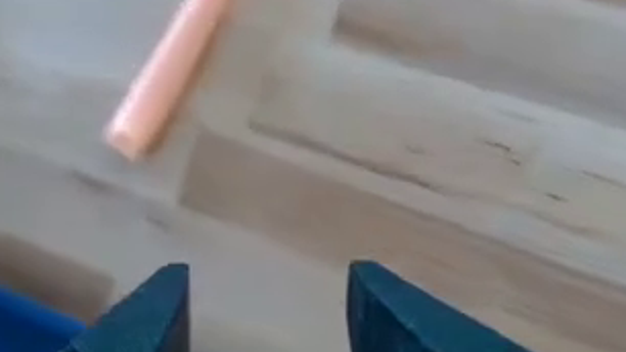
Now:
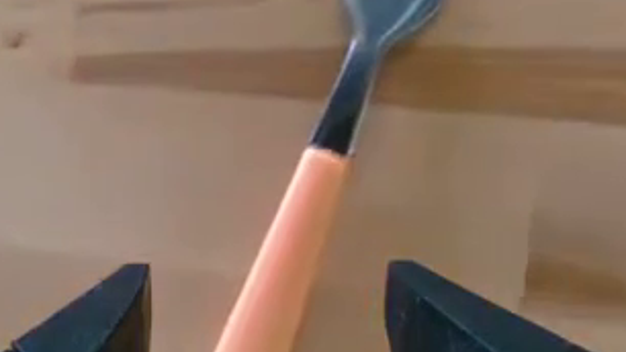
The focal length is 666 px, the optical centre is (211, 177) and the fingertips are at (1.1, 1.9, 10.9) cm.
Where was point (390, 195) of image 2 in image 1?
out of view
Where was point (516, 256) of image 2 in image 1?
[331, 14]
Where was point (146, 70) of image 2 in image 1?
out of view
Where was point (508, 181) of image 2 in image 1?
out of view
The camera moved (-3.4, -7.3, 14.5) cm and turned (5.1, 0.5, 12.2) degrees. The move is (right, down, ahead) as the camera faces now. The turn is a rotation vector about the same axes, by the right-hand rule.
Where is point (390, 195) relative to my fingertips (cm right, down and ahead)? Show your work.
Same point in image 1: out of view, so can't triangulate
Depth by eye ≈ 15.6 cm
Right of the camera = (x − centre x) × depth / focal length = (390 − 211) × 15.6 / 666 = 4.2 cm
Down from the camera = (y − centre y) × depth / focal length = (195 − 177) × 15.6 / 666 = 0.4 cm
Offset = (right, down, depth) − fingertips = (4.2, 0.4, 15.6) − (1.1, 1.9, 10.9) = (3.1, -1.5, 4.7) cm
If I closed now, would that point be between the fingertips? no
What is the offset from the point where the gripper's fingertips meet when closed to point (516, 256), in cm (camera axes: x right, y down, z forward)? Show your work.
Same point in image 1: (331, 14)
Lens distortion: small
Without the rotation = (331, 14) rotated by (-5.1, -0.5, -12.2) degrees = (293, 55)
Shift in x = 293 − 516 = -223 px
Pixels from centre = 293 − 211 = 82 px
Depth = (focal length × move right − pixels from centre × move ahead) / shift = (666 × (-3.4) − 82 × 14.5) / (-223) = (-2264.4 − 1189) / (-223) = -3453.4 / (-223) = 15.5 cm
Right of the camera = (x − centre x) × depth / focal length = (516 − 211) × 15.5 / 666 = 7.1 cm
Down from the camera = (y − centre y) × depth / focal length = (256 − 177) × 15.5 / 666 = 1.8 cm
Offset = (right, down, depth) − fingertips = (7.1, 1.8, 15.5) − (1.1, 1.9, 10.9) = (6.0, -0.1, 4.6) cm
If I closed now, would that point be between the fingertips? no
